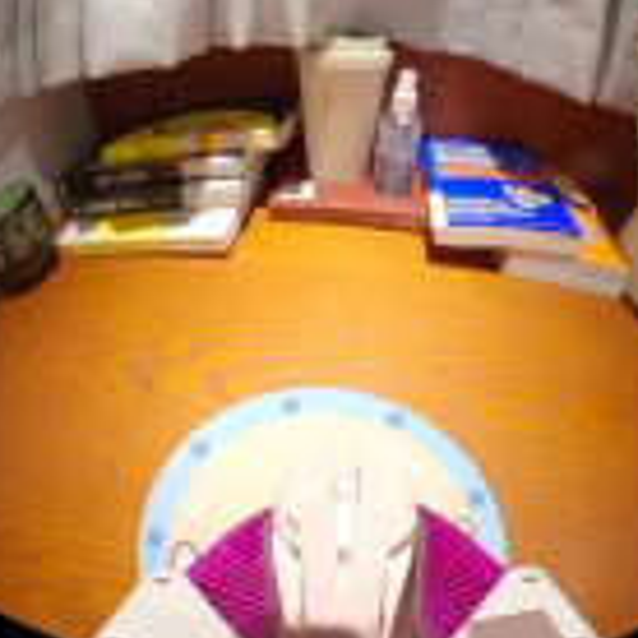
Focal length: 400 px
Q1. From where this photo was taken, how far away is the point at (580,256)? [centimetres] Roughly is fine. Answer in a sentence.
A1. Along the camera's viewing axis, the point at (580,256) is 33 centimetres out.

Q2. Does the gap between the lens and the point at (6,214) exceed 70 centimetres? Write 1 for yes and 0 for no.
A2. 0

Q3. How much distance separates the camera from the point at (284,441)? [centimetres] Roughly is fine. Answer in a sentence.
A3. The camera sees the point at (284,441) at a depth of 25 centimetres.

Q4. camera to the point at (90,455) distance pls
[centimetres] Roughly is fine. Answer in a sentence.
A4. The point at (90,455) appears at a camera distance of 24 centimetres.

Q5. Now find how far the point at (6,214) is from the point at (580,256). [centimetres] Roughly is fine. Answer in a sentence.
A5. The segment joining the point at (580,256) and the point at (6,214) has a length of 56 centimetres.

